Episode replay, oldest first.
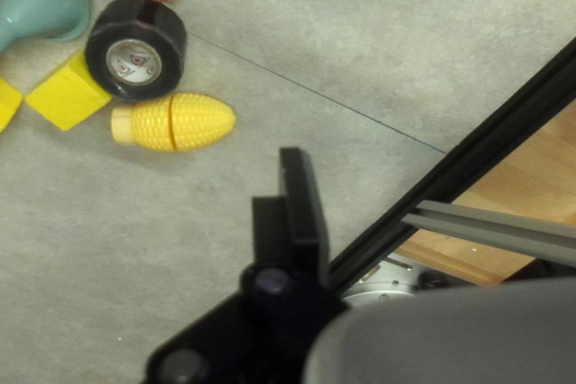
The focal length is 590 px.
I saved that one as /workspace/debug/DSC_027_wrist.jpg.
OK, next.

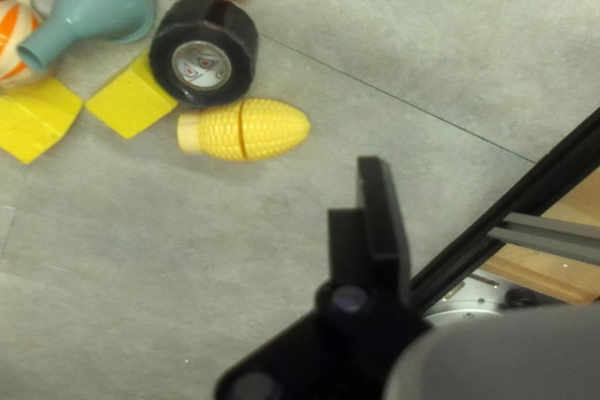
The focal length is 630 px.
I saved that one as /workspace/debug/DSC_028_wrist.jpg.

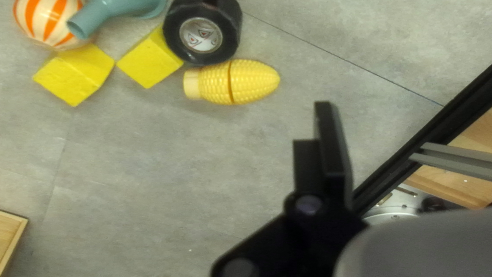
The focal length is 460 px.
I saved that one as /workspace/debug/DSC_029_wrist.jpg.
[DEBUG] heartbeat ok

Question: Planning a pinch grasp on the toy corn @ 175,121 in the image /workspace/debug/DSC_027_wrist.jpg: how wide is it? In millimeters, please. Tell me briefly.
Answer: roughly 36 millimetres

